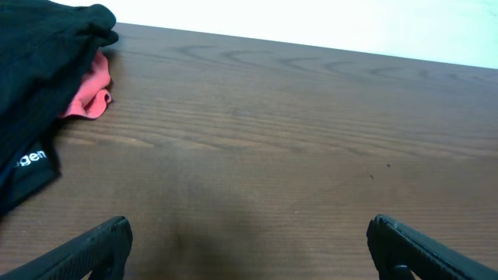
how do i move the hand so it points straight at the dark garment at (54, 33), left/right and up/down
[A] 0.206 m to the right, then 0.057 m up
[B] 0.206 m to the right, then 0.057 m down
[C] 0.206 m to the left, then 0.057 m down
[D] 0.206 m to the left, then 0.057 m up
D
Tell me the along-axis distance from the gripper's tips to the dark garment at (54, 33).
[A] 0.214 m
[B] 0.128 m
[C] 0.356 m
A
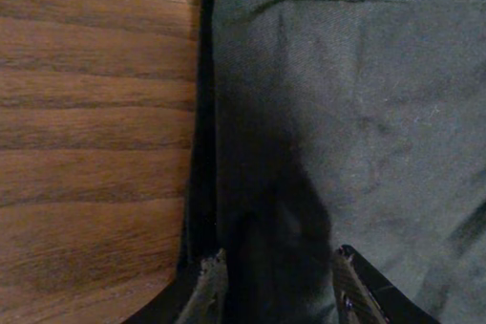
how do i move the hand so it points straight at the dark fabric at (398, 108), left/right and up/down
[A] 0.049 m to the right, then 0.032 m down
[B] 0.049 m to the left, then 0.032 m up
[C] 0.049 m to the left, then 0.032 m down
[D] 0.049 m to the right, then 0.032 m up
D
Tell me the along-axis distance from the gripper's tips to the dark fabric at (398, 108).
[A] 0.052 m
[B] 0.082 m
A
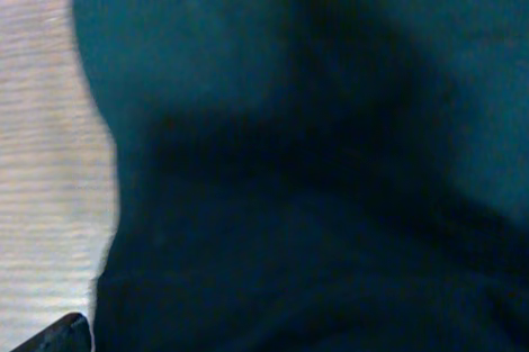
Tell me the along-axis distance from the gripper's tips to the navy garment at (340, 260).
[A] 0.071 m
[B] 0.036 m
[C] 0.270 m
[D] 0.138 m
B
